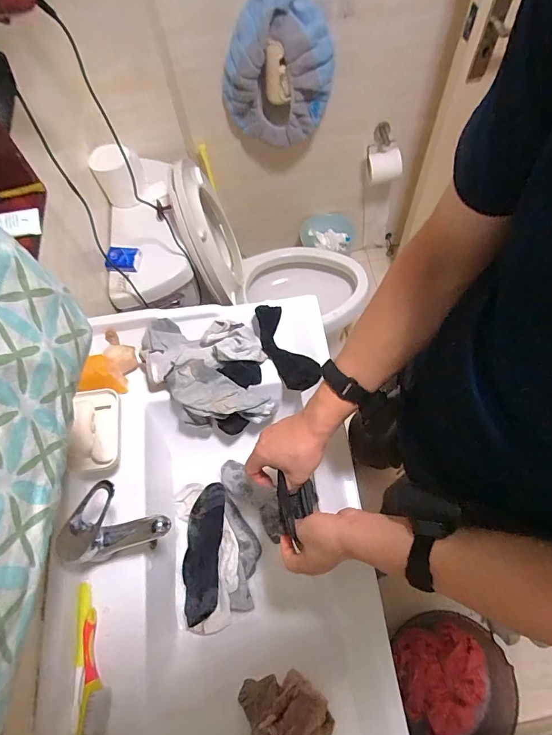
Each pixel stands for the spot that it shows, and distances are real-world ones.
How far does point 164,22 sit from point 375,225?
3.481 ft

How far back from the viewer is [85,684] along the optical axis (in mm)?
514

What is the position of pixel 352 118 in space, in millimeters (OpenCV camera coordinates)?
(270, -835, 1389)

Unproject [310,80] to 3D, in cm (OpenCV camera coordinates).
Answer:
(11.0, -83.3, 121.7)

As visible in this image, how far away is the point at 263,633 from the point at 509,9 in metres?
1.45

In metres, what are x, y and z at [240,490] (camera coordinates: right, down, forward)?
(-0.064, 0.242, 0.743)

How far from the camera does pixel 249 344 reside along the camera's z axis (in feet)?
2.37

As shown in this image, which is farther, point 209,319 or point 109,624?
point 209,319

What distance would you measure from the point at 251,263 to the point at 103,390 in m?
0.93

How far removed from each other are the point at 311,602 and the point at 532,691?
113.0 centimetres

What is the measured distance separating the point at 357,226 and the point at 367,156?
0.36 meters

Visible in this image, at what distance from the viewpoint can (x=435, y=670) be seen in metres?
1.10

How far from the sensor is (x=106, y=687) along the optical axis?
523 millimetres

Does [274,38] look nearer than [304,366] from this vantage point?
No

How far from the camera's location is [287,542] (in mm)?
524

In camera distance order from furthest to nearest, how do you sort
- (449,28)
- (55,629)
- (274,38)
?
1. (449,28)
2. (274,38)
3. (55,629)

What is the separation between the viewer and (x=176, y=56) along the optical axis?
47.61 inches

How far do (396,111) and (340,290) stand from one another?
24.88 inches

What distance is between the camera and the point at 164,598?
69.1 cm

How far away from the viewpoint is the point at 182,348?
0.74 m

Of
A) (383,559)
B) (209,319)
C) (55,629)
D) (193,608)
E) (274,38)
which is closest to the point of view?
(383,559)

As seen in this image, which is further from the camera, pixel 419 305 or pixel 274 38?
pixel 274 38

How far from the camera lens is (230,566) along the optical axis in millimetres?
677
